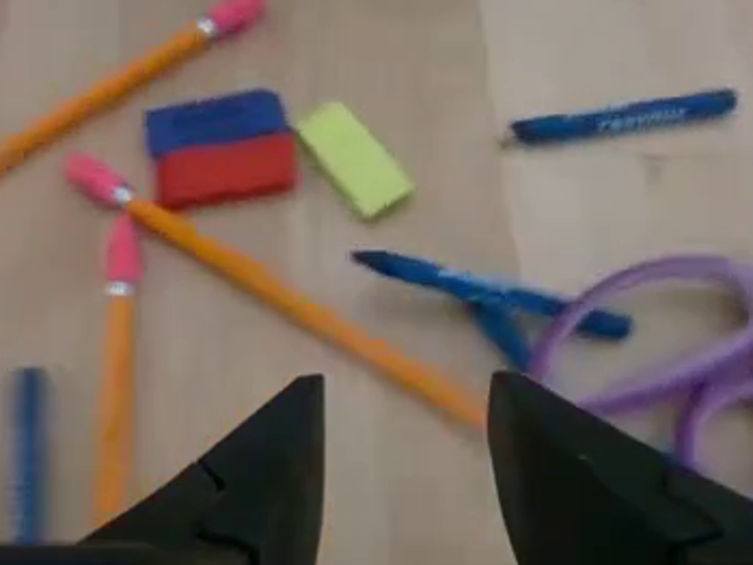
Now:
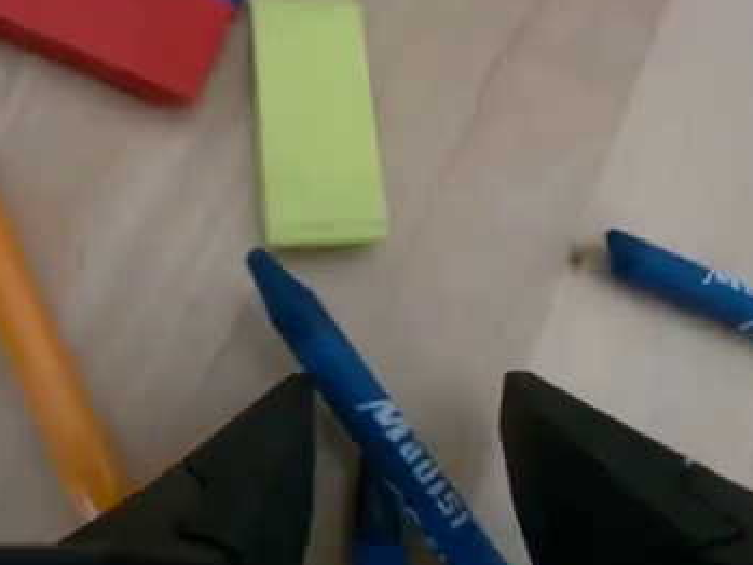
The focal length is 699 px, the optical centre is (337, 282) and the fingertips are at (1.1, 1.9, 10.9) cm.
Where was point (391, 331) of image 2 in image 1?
[439, 226]
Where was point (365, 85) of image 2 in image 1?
[364, 131]
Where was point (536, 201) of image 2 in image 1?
[469, 132]
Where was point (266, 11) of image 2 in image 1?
[304, 128]
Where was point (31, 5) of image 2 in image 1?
[213, 183]
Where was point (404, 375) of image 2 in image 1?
[456, 241]
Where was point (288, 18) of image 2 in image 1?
[314, 123]
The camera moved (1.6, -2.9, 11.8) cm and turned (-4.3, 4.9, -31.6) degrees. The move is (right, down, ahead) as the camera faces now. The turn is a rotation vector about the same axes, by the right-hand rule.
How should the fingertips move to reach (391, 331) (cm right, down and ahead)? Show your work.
Same point in image 1: (439, 226)
Lens distortion: small
With the camera's turn undone = (439, 226) rotated by (4.3, -4.9, 31.6) degrees = (410, 222)
Parallax in y = 222 − 331 = -109 px
Pixels from centre = 222 − 282 = -60 px
Depth = (focal length × move down − pixels from centre × move ahead) / parallax = (699 × (-2.9) − (-60) × 11.8) / (-109) = (-2027.1 − (-708)) / (-109) = -1319.1 / (-109) = 12.1 cm
Right of the camera = (x − centre x) × depth / focal length = (391 − 337) × 12.1 / 699 = 0.9 cm
Down from the camera = (y − centre y) × depth / focal length = (331 − 282) × 12.1 / 699 = 0.8 cm
Offset = (right, down, depth) − fingertips = (0.9, 0.8, 12.1) − (1.1, 1.9, 10.9) = (-0.2, -1.1, 1.2) cm
Between the fingers? maybe
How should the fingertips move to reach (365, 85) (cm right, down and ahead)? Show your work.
Same point in image 1: (364, 131)
Lens distortion: small
With the camera's turn undone = (364, 131) rotated by (4.3, -4.9, 31.6) degrees = (398, 100)
Parallax in x = 398 − 365 = 33 px
Pixels from centre = 398 − 337 = 61 px
Depth = (focal length × move right − pixels from centre × move ahead) / parallax = (699 × 1.6 − 61 × 11.8) / 33 = (1118.4 − 719.8) / 33 = 398.6 / 33 = 12.1 cm
Right of the camera = (x − centre x) × depth / focal length = (365 − 337) × 12.1 / 699 = 0.5 cm
Down from the camera = (y − centre y) × depth / focal length = (85 − 282) × 12.1 / 699 = -3.4 cm
Offset = (right, down, depth) − fingertips = (0.5, -3.4, 12.1) − (1.1, 1.9, 10.9) = (-0.6, -5.3, 1.2) cm
Between the fingers? no
